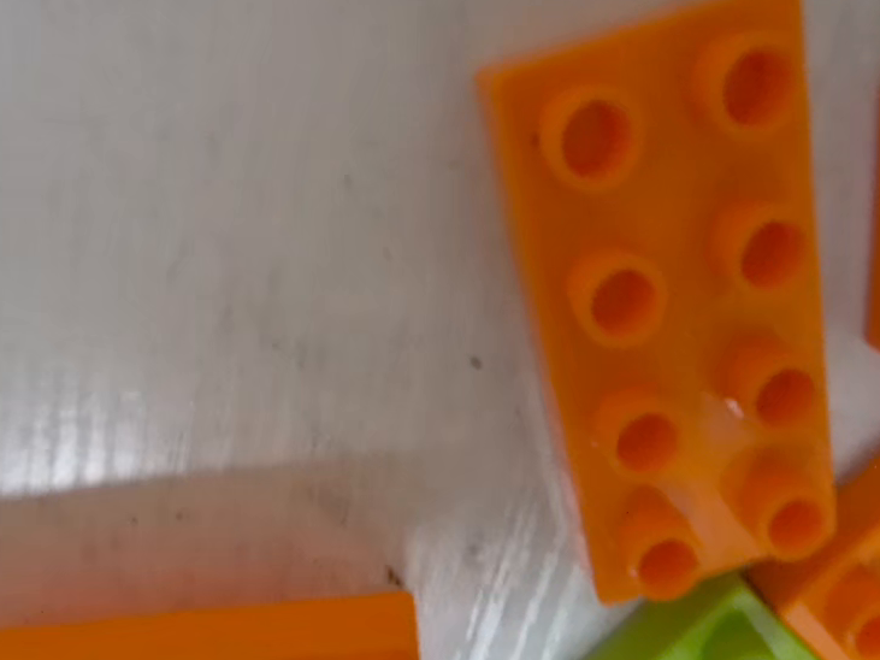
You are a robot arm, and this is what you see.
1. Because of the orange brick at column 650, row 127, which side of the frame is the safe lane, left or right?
left
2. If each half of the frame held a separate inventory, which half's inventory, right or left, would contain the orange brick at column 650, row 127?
right
